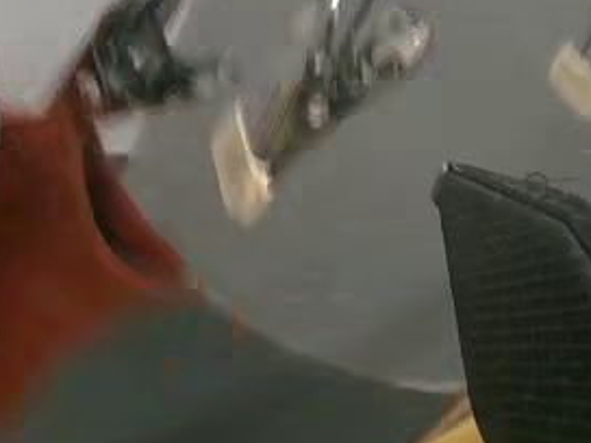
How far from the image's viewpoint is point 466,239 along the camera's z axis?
0.11m

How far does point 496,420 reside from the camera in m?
0.10

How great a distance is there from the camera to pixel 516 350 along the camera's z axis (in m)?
0.09

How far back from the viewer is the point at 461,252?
10.7cm

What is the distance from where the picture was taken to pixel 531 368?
0.294 ft
